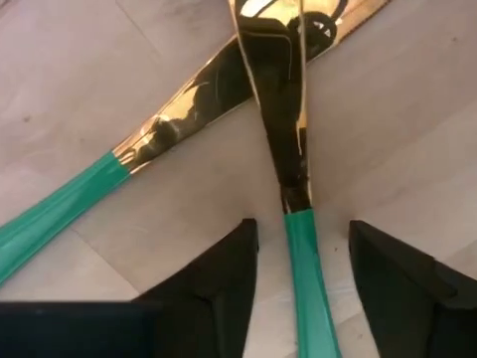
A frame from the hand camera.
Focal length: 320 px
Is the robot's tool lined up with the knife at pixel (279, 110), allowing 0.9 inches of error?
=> No
